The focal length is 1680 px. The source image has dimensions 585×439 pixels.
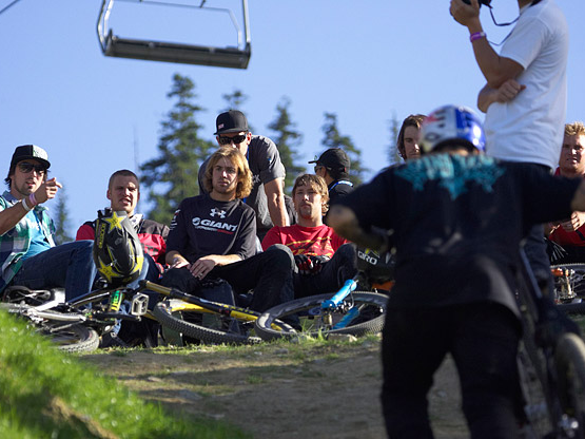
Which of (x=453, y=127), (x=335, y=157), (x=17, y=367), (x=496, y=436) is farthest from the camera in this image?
(x=335, y=157)

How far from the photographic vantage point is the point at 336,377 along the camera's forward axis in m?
11.5

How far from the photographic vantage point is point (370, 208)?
7171 mm

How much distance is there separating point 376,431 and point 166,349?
496 centimetres

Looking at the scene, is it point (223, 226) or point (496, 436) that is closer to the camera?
point (496, 436)

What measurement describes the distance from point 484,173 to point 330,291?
8.85 meters

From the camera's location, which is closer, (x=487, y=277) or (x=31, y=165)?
(x=487, y=277)

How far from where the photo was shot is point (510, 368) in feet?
21.4

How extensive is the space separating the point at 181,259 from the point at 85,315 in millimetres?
1681

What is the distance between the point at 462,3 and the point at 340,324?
5164mm

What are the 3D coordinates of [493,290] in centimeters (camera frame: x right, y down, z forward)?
(78, 28, 651)

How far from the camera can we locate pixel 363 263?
14.5 meters

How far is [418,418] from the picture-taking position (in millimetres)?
6839

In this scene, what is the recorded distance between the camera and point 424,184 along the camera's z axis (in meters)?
6.99

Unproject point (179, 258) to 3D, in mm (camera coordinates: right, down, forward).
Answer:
(-1049, 358, 15635)

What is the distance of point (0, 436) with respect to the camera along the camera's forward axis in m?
6.75

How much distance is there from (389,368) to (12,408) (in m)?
1.90

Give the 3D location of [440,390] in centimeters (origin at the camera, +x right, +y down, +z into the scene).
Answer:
(95, 110, 1077)

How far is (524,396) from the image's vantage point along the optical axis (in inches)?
267

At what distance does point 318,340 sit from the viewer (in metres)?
13.6

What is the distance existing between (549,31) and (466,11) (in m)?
0.73

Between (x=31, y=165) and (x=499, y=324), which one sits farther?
(x=31, y=165)

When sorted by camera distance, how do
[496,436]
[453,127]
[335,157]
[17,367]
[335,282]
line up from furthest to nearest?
[335,157] > [335,282] > [17,367] > [453,127] > [496,436]
